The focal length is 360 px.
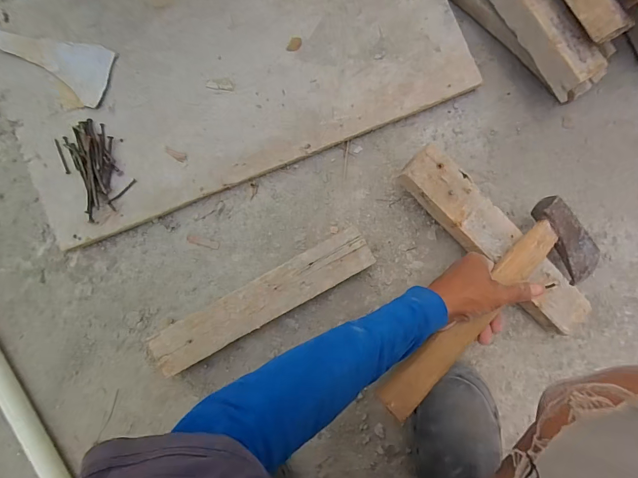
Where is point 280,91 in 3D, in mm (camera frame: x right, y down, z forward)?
(-54, -206, 507)

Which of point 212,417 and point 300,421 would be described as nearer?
point 212,417

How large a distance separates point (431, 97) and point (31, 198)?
0.57 m

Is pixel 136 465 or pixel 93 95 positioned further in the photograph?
pixel 93 95

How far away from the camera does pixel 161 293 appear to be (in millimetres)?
496

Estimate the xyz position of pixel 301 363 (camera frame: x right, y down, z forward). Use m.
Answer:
(-0.015, 0.104, 0.298)

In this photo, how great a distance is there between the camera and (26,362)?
485mm

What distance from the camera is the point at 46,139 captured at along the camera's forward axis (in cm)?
49.3

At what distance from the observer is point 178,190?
49.1 centimetres

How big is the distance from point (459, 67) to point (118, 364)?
62.3cm

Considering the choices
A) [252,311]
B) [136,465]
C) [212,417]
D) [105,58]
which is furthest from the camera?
[105,58]

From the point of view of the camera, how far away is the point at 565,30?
0.45 m

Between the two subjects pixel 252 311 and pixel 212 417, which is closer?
pixel 212 417

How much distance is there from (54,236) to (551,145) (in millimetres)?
708

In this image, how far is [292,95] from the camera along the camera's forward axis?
505 millimetres

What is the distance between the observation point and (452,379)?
450 millimetres

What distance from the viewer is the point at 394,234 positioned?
1.665 ft

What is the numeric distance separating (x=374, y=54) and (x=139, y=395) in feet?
1.87

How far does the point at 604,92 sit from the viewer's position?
0.51 meters

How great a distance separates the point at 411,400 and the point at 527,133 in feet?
1.33

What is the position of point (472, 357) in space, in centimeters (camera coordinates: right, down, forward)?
(21.2, 16.3, 48.7)

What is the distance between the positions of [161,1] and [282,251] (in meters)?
0.38

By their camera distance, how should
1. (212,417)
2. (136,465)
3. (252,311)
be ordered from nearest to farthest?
(136,465) < (212,417) < (252,311)
